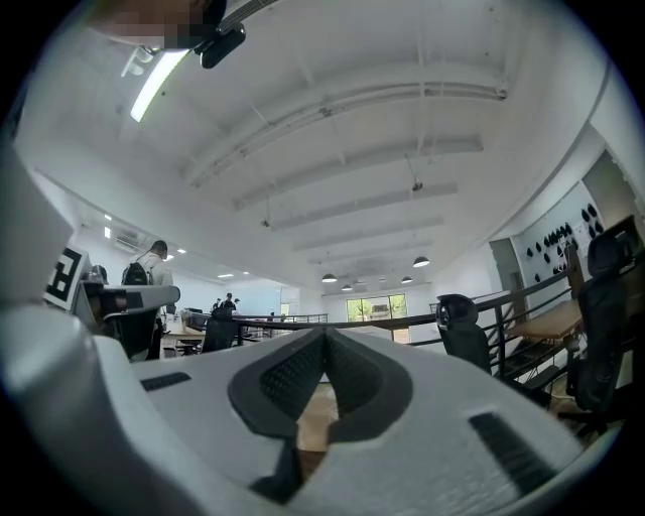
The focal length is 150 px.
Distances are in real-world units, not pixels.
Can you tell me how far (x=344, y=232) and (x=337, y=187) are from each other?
6.671 feet

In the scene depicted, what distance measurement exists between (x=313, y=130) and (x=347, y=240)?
369.6cm

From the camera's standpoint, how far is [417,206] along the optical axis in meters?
3.843

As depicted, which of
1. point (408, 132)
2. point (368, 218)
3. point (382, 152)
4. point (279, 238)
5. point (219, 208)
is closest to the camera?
point (408, 132)

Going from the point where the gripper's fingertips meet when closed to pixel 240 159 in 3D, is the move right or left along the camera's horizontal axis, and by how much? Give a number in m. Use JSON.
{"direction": "left", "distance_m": 1.409}

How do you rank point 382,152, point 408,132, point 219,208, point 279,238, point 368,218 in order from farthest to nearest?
point 279,238 → point 368,218 → point 219,208 → point 382,152 → point 408,132

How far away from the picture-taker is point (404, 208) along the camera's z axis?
3.945 metres

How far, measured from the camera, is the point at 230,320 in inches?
65.05

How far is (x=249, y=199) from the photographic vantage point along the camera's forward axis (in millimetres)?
3399

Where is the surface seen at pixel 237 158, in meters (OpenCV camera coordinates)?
(-1.471, -1.628, 2.127)

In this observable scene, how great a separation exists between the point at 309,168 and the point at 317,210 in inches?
54.39

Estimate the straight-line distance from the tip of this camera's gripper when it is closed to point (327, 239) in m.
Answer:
5.427

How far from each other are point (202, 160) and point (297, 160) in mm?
1789

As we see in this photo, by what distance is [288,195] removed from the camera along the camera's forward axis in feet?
11.319

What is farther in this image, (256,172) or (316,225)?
(316,225)

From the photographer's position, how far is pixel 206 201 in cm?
295.9

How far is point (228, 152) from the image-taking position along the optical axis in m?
1.997

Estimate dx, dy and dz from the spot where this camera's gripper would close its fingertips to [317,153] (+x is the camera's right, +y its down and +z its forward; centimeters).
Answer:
(-10.1, -188.8, 236.3)

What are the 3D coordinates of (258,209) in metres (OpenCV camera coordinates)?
(-1.750, -1.212, 3.792)

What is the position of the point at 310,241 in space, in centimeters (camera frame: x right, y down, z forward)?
(-48.7, -48.9, 565.8)

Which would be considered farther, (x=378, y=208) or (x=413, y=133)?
(x=378, y=208)

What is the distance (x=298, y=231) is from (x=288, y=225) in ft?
1.923

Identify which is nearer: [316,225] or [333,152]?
[333,152]

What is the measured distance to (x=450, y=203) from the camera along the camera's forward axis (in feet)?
11.798

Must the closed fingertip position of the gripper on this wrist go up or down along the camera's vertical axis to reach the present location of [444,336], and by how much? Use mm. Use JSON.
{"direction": "down", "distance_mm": 461}

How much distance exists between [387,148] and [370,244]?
3.789 meters

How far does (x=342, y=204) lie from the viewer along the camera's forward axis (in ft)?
12.738
